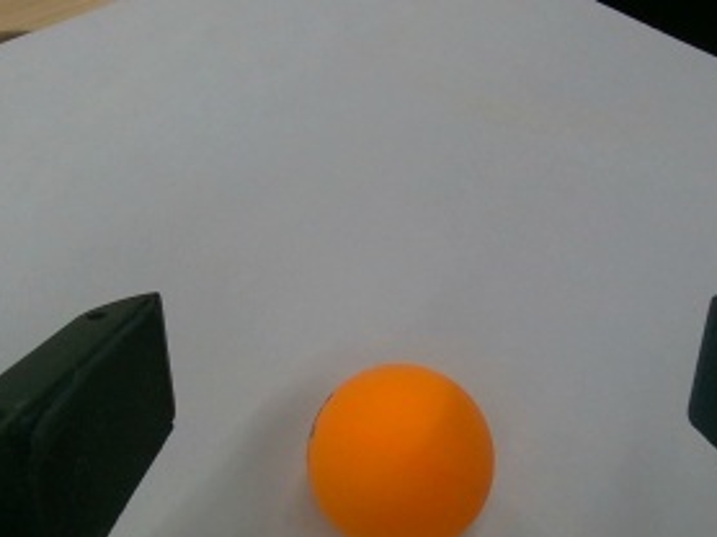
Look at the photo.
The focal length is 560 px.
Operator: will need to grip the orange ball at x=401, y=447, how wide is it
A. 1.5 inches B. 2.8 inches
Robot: A. 1.5 inches
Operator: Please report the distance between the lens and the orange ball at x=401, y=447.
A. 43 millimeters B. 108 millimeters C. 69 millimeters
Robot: B. 108 millimeters
